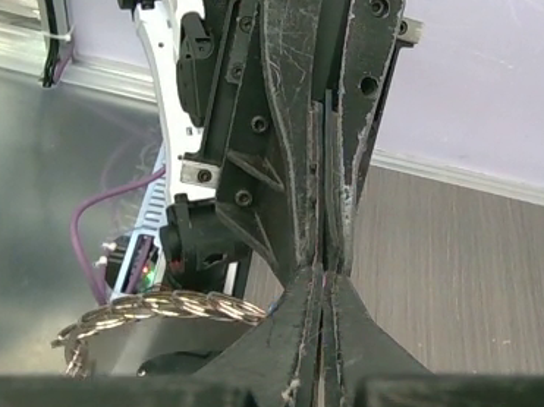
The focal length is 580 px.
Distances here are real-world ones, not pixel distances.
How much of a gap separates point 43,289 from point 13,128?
0.236 meters

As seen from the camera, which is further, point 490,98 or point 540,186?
point 540,186

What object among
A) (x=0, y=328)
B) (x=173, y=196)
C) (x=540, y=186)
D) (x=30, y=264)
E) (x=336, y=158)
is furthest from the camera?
(x=540, y=186)

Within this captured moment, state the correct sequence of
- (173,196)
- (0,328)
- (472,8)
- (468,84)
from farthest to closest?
(468,84) > (472,8) > (0,328) > (173,196)

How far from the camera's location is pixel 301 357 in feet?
0.289

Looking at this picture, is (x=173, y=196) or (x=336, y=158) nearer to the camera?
(x=336, y=158)

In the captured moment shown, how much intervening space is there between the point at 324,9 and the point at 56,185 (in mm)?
577

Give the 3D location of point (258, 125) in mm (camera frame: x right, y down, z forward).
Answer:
(-5, -30, 225)

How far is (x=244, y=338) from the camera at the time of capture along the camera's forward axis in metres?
0.096

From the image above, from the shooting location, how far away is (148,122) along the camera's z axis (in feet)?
2.628

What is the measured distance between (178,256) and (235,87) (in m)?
0.346

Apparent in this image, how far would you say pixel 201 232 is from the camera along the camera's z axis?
0.548 metres

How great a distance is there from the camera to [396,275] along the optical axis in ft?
2.367

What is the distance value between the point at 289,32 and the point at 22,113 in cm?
65.6

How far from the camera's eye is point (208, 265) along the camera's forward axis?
0.567 m

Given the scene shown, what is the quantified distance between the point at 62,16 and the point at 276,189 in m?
0.670

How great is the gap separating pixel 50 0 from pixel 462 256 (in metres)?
0.626

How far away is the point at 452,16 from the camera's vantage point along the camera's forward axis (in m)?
0.709

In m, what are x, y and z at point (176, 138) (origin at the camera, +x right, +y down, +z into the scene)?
(-0.088, -0.061, 0.555)

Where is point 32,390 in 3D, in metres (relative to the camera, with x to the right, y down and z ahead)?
(-0.014, 0.011, 0.036)

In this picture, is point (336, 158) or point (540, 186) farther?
point (540, 186)

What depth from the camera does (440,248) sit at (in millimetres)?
761

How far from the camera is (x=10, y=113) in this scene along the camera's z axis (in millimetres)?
768
